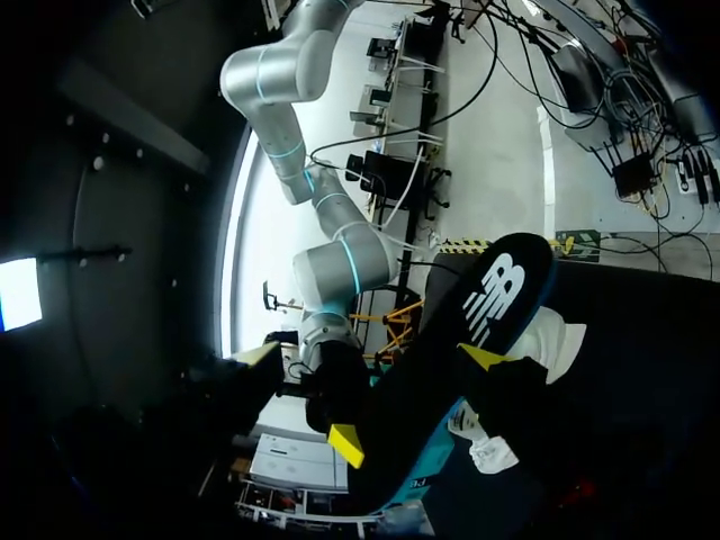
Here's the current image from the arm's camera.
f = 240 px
Could you tell me how far apart point (387, 200) and point (403, 335) really are in feet?
Answer: 5.2 feet
What's the depth to point (387, 200) in feet?
Answer: 8.8 feet
Looking at this photo, what's the depth of point (284, 414) in feet?
Answer: 10.4 feet
